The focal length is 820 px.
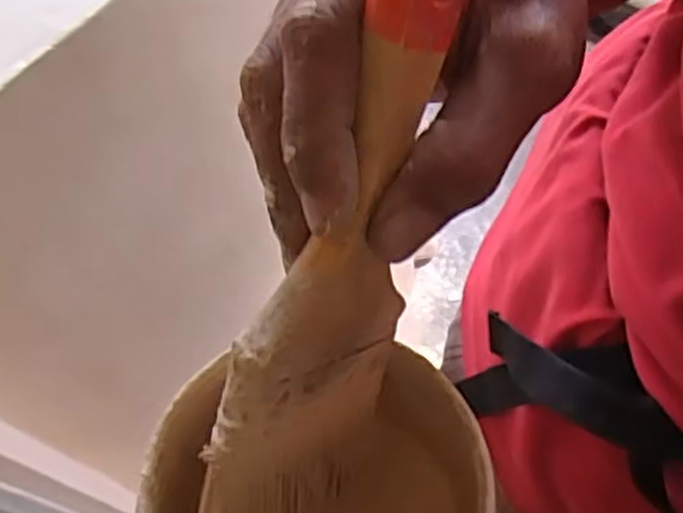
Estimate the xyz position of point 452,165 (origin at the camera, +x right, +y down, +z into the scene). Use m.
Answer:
(0.029, -0.024, 0.209)

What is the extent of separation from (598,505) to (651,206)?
0.611ft

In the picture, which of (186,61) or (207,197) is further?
(207,197)

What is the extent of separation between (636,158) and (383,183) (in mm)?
183

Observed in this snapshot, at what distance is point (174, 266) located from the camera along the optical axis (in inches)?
33.62

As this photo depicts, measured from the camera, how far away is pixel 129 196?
0.77m

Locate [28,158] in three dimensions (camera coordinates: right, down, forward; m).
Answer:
(-0.248, -0.078, 0.649)

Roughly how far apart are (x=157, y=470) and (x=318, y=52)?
0.456 ft

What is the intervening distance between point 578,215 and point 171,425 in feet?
0.76

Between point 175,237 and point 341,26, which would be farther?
point 175,237

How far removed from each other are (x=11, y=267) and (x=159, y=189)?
0.15m

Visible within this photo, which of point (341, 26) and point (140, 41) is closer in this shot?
point (341, 26)

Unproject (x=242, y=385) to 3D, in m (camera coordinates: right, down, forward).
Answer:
(-0.026, 0.034, 0.218)

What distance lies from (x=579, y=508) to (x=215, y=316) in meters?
0.56

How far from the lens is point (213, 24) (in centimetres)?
69.6

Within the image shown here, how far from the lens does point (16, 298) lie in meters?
0.74

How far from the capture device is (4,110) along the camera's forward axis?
1.945 feet

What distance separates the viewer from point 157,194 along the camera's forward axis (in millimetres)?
787

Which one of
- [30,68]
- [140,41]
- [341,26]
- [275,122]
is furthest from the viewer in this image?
[140,41]

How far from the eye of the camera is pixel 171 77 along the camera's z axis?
707 millimetres

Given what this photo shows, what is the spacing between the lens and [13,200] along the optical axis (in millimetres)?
668

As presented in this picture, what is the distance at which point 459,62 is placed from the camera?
0.723 ft

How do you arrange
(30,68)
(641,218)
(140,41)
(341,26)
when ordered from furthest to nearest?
(140,41) > (30,68) > (641,218) > (341,26)
